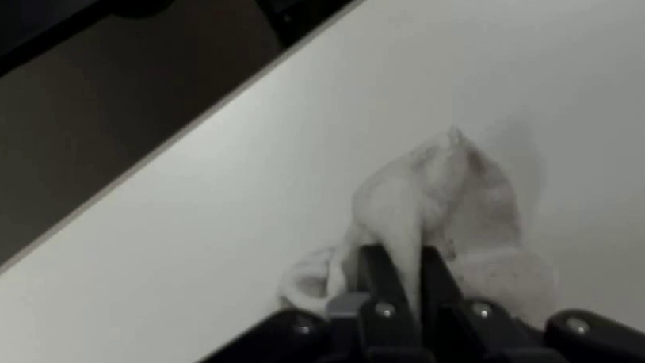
I need to know which is nearer the camera, the tissue at column 468, row 212 or the spot at column 599, row 141. Return JSON. Answer: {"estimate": "tissue at column 468, row 212"}
Find the depth of the spot at column 405, row 323. I need it in centimeters. Return JSON. Answer: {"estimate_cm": 12.3}
Distance of the tissue at column 468, row 212 relative to the spot at column 486, row 12? I need it in centimeters. Return JSON. Answer: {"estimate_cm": 7.4}
Say the depth of the spot at column 494, row 57. I need it in centimeters. Return JSON. Answer: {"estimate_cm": 20.1}
i need the depth for the spot at column 80, row 357
I need it in centimeters. Return JSON. Answer: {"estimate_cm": 18.6}
